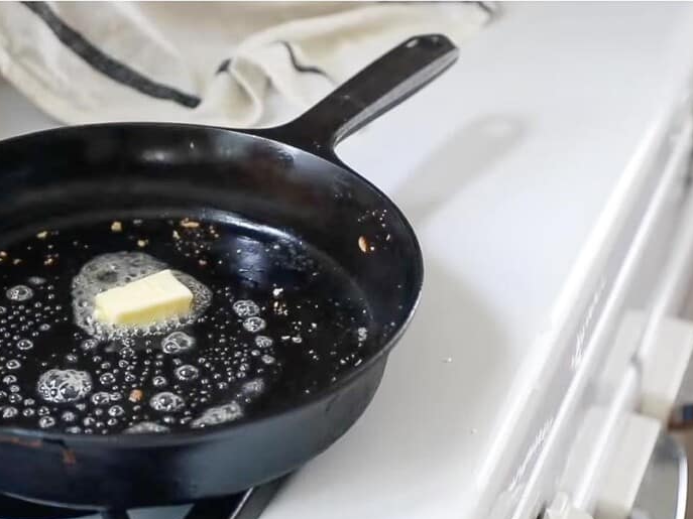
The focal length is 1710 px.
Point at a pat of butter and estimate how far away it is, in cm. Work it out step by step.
Pixel: (143, 301)
Opposite edges: (94, 309), (193, 294)
Size in the image = √((193 − 94)² + (309 − 294)²) = 100 px
True size ≈ 4.7 cm
Distance = focal length × true size ÷ size in the image = 1710 × 4.7 ÷ 100 = 80.4 cm
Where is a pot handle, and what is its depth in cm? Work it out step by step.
Pixel: (368, 94)
Opposite edges: (290, 143), (451, 42)
Size in the image = √((451 − 290)² + (143 − 42)²) = 190 px
True size ≈ 9.9 cm
Distance = focal length × true size ÷ size in the image = 1710 × 9.9 ÷ 190 = 89.1 cm
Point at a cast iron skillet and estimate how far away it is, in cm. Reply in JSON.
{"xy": [119, 184], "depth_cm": 89.4}
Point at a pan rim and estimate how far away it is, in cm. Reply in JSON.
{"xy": [114, 439], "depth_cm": 66.1}
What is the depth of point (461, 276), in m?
0.841
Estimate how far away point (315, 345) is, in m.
0.787
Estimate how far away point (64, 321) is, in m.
0.803
